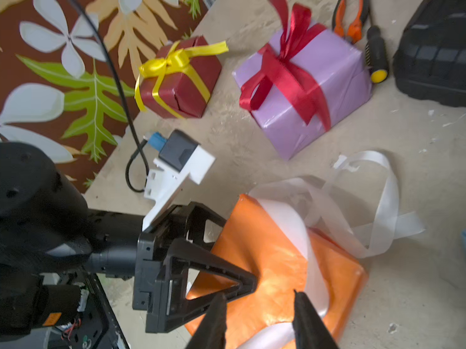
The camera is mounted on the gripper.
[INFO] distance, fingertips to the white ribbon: 19.2 cm.
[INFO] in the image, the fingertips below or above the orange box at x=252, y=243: Below.
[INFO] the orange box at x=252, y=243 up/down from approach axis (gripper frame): 4.8 cm down.
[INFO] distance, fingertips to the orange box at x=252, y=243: 10.6 cm.
